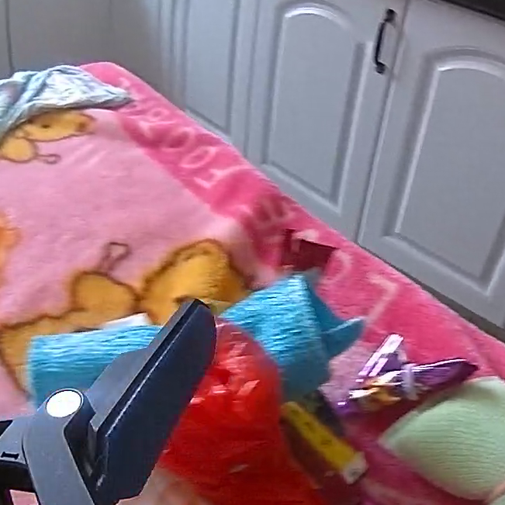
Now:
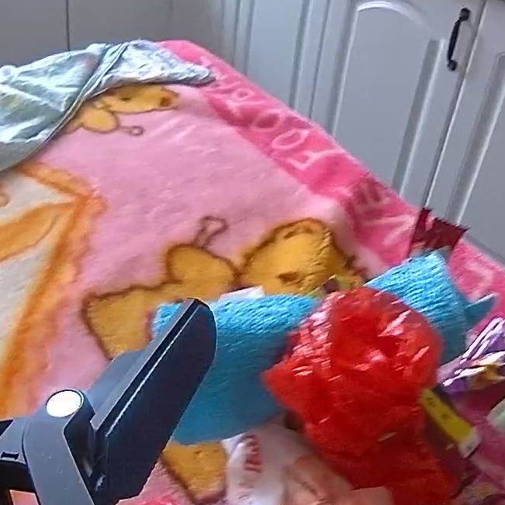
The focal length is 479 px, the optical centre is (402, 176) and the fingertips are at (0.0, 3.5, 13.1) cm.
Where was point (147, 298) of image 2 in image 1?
[53, 326]
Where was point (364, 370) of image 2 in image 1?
[199, 403]
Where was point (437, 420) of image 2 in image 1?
[315, 446]
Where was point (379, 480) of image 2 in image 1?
out of view
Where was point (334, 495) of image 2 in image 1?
out of view
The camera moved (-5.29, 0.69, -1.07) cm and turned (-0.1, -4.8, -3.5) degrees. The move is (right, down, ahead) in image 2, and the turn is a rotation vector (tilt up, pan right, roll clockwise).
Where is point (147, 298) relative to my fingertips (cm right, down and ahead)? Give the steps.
In image 1: (53, 326)
Lens distortion: too large to triangulate
Depth by eye ~ 28.4 cm
Right of the camera ~ -17.4 cm
Down from the camera ~ 8.3 cm
From the fingertips = (right, down, depth) - fingertips = (-17.4, 8.3, 28.4) - (0.0, 3.5, 13.1) = (-17.4, 4.8, 15.3) cm
Between the fingers? no
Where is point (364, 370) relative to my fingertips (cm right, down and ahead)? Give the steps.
In image 1: (199, 403)
Lens distortion: too large to triangulate
Depth by eye ~ 16.2 cm
Right of the camera ~ -1.4 cm
Down from the camera ~ 7.0 cm
From the fingertips = (right, down, depth) - fingertips = (-1.4, 7.0, 16.2) - (0.0, 3.5, 13.1) = (-1.4, 3.5, 3.1) cm
Between the fingers? no
